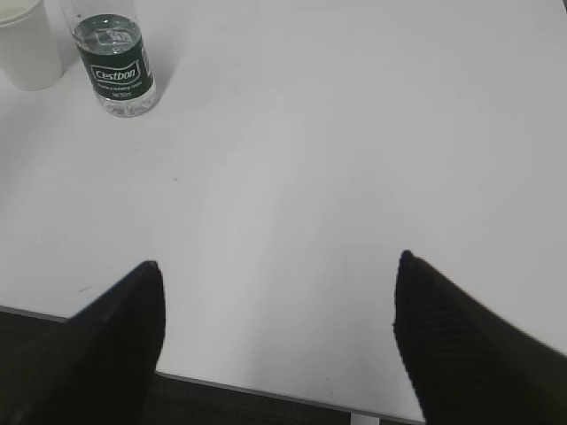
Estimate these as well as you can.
[request] The spot at (92, 370) and the spot at (308, 295): which is further from the camera?
[reply] spot at (308, 295)
[request] I want to know how far the bottle located at (114, 59) is from the spot at (308, 295). Use millimeters. A rough figure will do. Leave out the unit.
[reply] 266
[request] Please estimate how far the cup located at (27, 42) lies from the spot at (309, 27). Use millimeters. A rough figure will do. Leave out the unit.
[reply] 322
[request] Which has the larger depth value, the spot at (228, 362) or the spot at (483, 224)?
[reply] spot at (483, 224)
